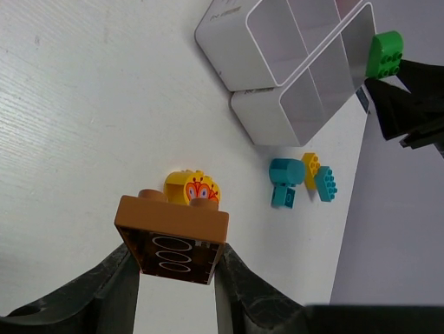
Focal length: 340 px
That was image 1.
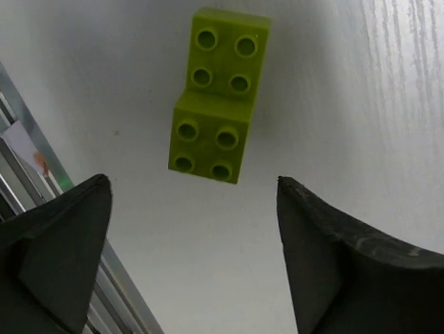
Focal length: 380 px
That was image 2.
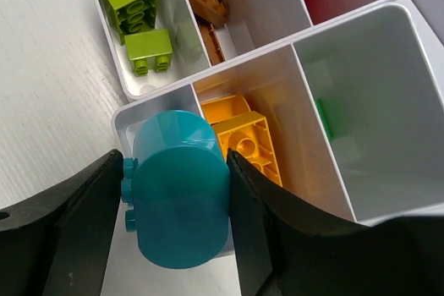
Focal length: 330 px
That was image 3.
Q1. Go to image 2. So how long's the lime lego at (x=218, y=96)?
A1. around 70 millimeters

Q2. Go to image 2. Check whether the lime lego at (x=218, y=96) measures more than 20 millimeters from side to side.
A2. yes

